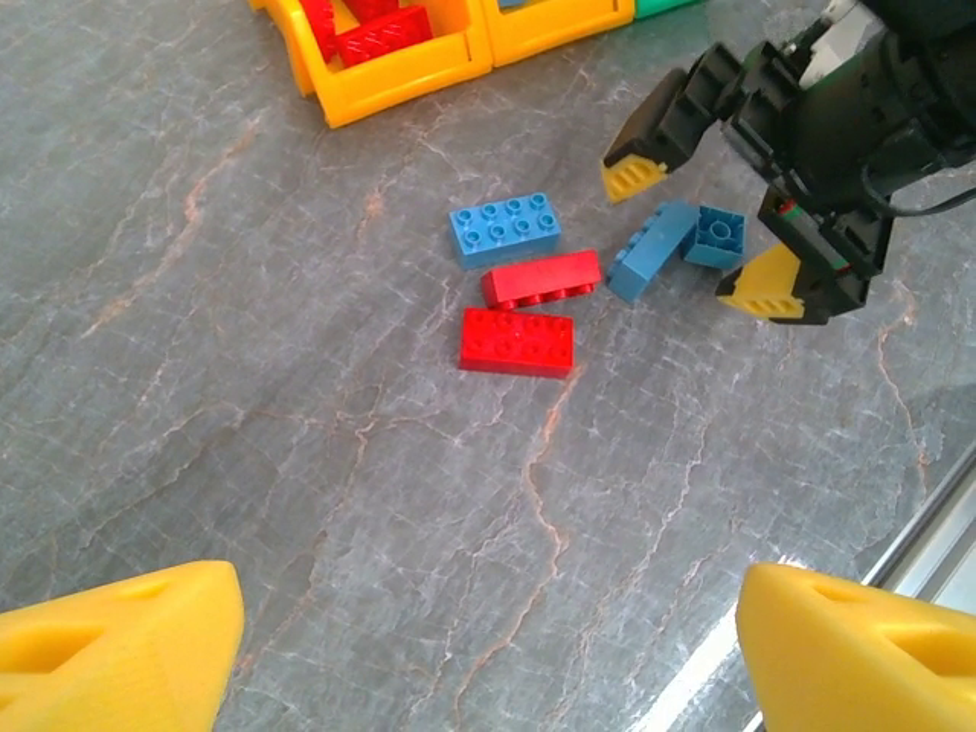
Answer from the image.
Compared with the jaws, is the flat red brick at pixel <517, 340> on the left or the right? Right.
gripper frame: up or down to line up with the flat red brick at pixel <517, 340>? Down.
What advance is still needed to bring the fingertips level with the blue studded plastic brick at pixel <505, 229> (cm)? 29.4 cm.
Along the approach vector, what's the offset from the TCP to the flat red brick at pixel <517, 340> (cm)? 24.4 cm.
